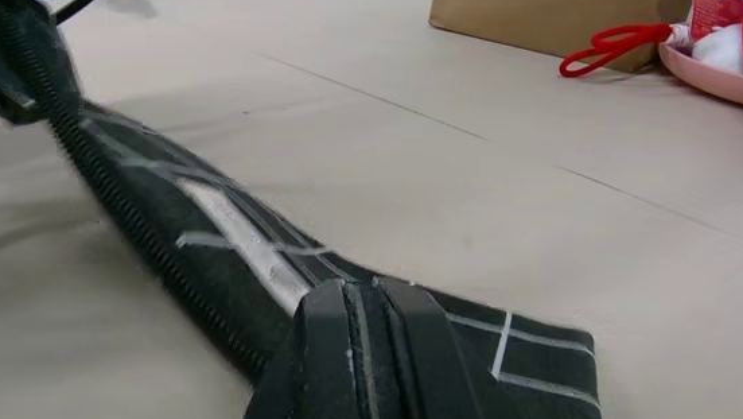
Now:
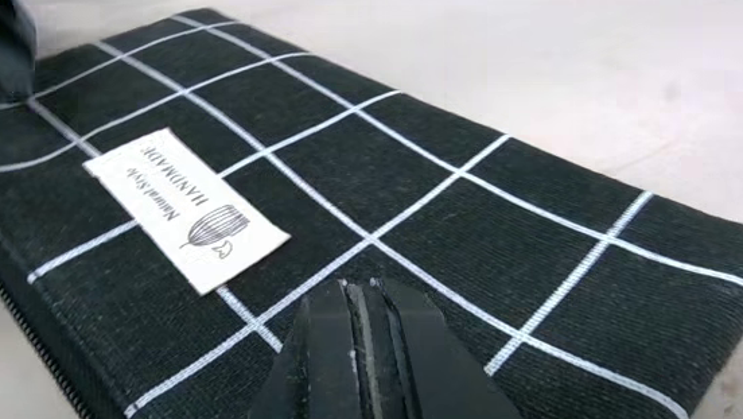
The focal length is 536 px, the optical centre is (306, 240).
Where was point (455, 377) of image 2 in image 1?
on the gripper
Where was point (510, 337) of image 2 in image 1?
hidden
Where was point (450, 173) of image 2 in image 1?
hidden
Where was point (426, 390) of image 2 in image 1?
on the gripper
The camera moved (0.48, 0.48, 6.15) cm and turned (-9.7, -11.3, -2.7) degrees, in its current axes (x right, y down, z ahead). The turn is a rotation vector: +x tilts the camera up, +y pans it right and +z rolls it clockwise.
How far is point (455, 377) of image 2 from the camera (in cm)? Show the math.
Same point in image 1: it moves with the camera, so can't triangulate
Depth ≈ 6.7 cm
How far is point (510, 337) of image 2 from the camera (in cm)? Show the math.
Same point in image 1: hidden, so can't triangulate
Depth ≈ 10.2 cm
